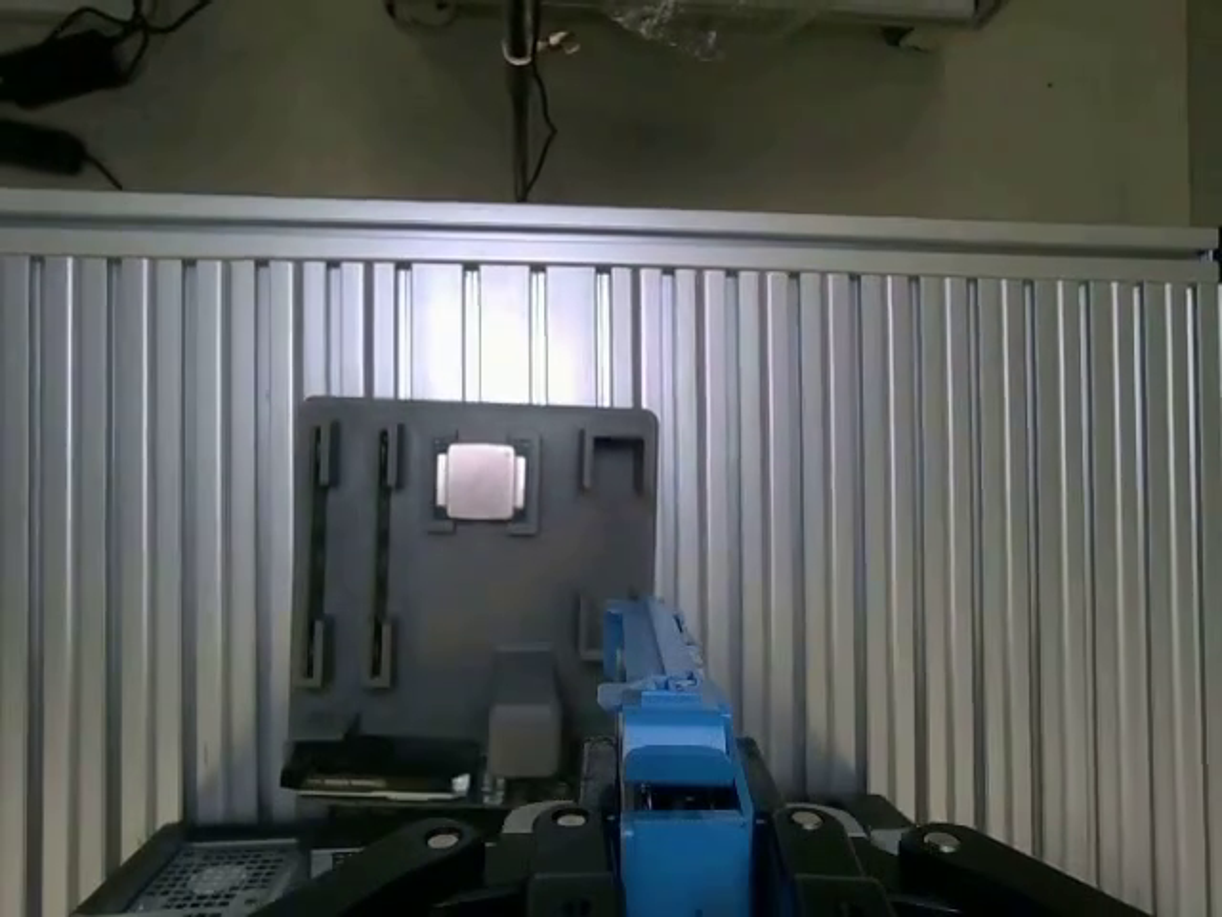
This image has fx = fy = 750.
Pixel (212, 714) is 0 inches above the table.
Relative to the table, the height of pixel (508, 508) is 1 inch.
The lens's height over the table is 18 inches.
